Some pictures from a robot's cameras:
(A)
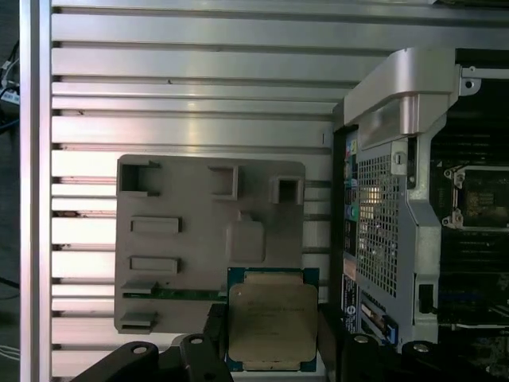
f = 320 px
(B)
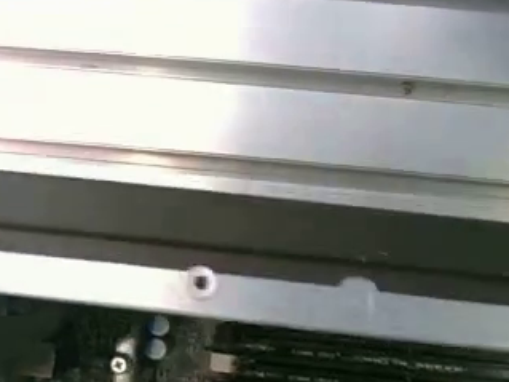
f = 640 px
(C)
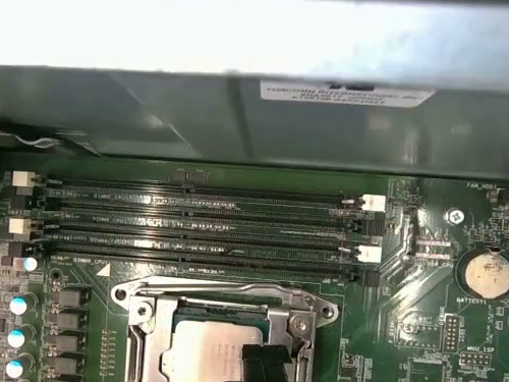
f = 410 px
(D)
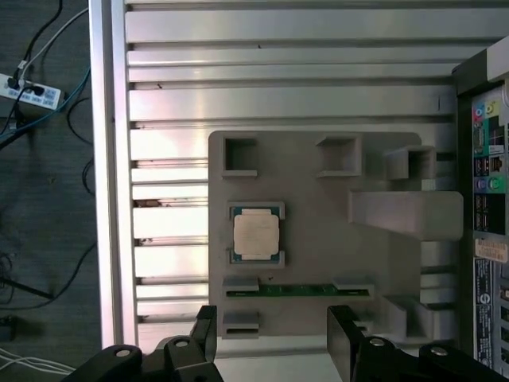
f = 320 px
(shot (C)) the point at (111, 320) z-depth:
7.2 inches
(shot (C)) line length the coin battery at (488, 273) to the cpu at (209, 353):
5.0 inches
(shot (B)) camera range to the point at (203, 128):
11.0 inches
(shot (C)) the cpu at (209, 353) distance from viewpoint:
6.9 inches
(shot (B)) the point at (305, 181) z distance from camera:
10.9 inches
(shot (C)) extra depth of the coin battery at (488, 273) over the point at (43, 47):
5.5 inches
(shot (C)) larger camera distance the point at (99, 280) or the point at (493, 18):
the point at (99, 280)
